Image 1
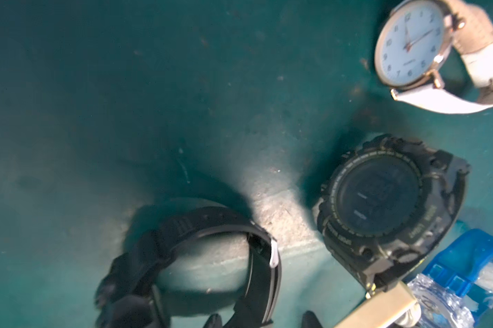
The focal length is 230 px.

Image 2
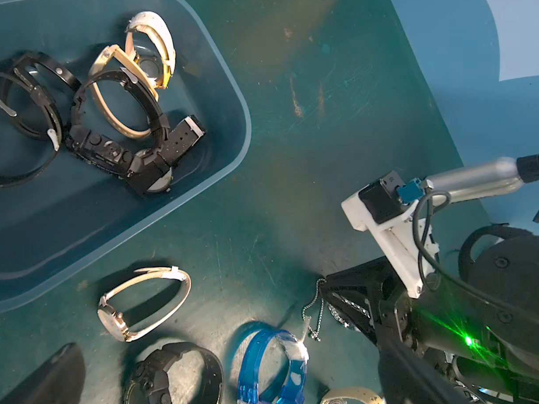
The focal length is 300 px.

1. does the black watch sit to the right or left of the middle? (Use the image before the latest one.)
right
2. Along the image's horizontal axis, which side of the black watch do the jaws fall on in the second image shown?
right
